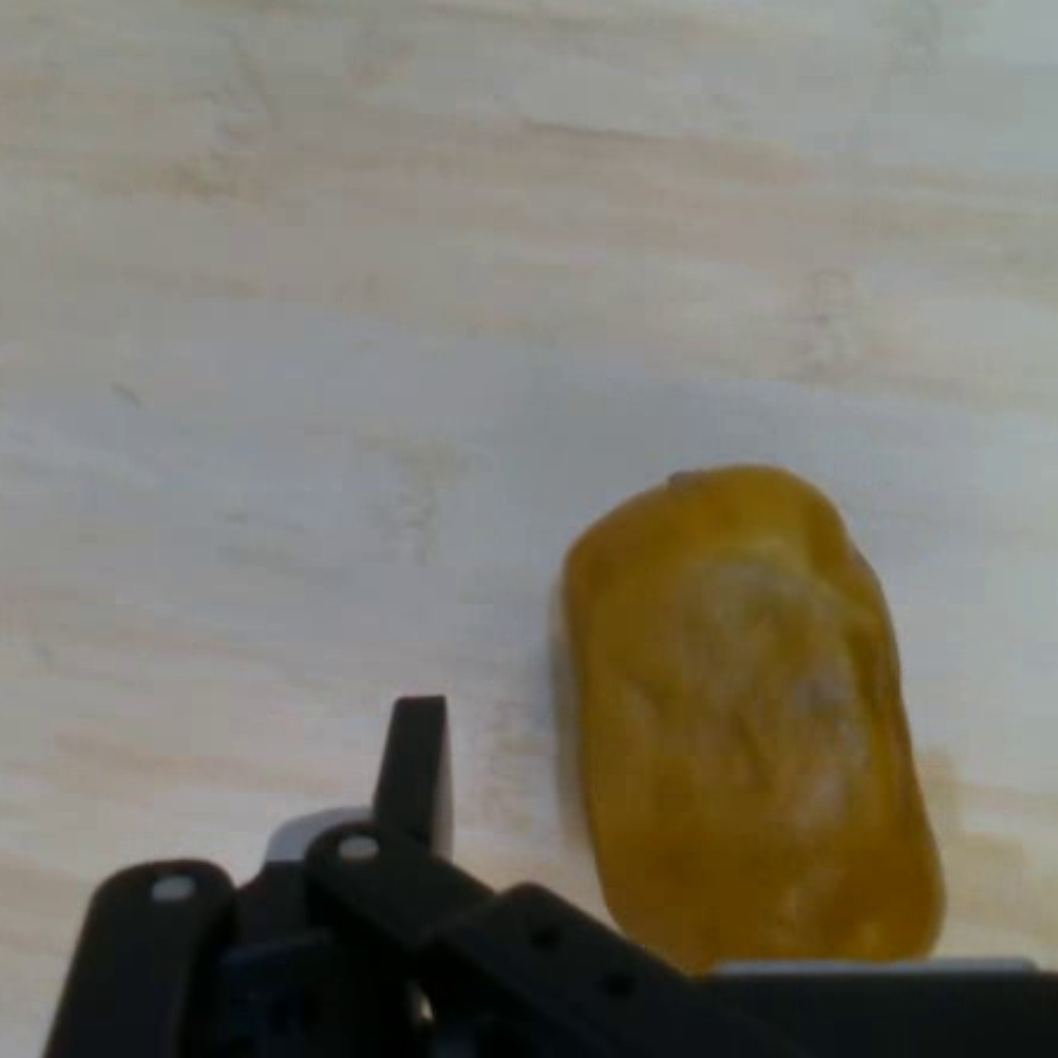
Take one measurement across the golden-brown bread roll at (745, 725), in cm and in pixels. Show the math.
Actual span ≈ 5.1 cm
Edge pixels: (578, 758), (900, 696)
Apparent span = √((900 − 578)² + (758 − 696)²) = 328 px
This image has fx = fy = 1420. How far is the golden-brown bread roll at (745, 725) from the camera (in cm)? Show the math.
Distance = focal length × actual span / apparent span = 1420 × 5.1 / 328 = 22.1 cm
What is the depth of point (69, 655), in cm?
28.5
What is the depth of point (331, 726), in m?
0.275
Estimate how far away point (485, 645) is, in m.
0.275
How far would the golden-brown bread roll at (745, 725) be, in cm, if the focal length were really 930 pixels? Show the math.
Distance = focal length × actual span / apparent span = 930 × 5.1 / 328 = 14.5 cm
